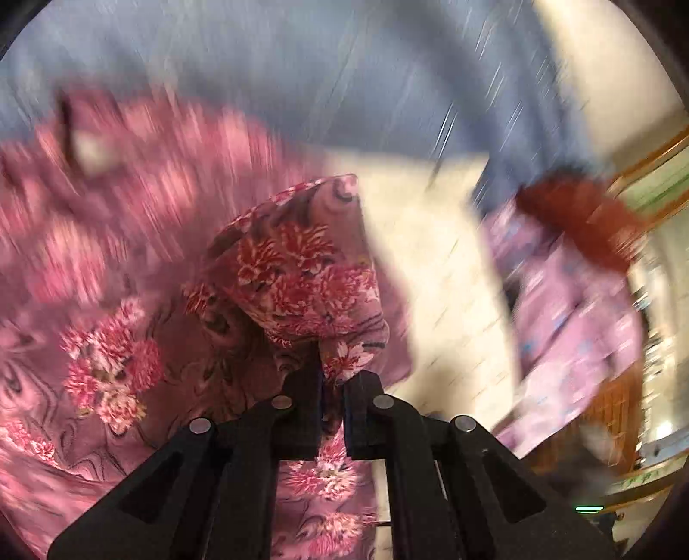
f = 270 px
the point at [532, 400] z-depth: 30 cm
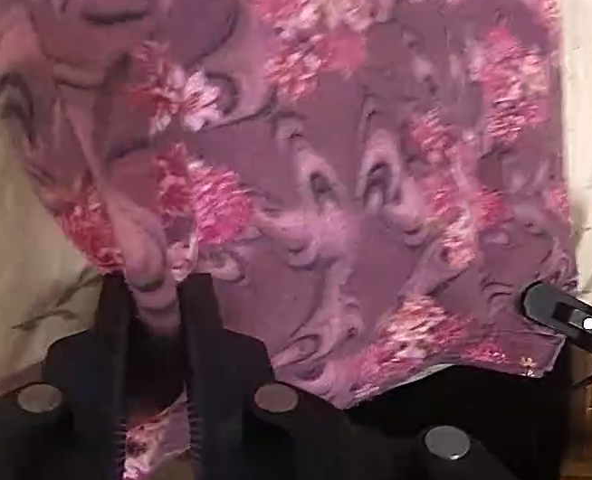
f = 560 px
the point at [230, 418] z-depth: 8 cm
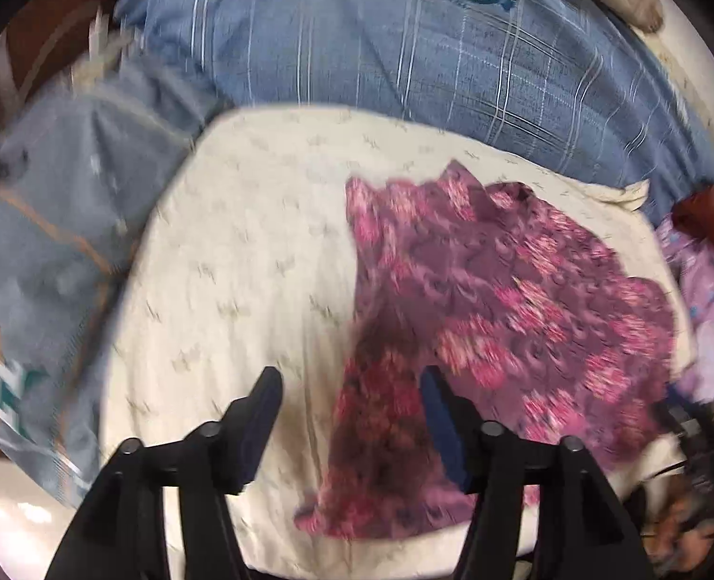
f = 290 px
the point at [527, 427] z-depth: 17 cm
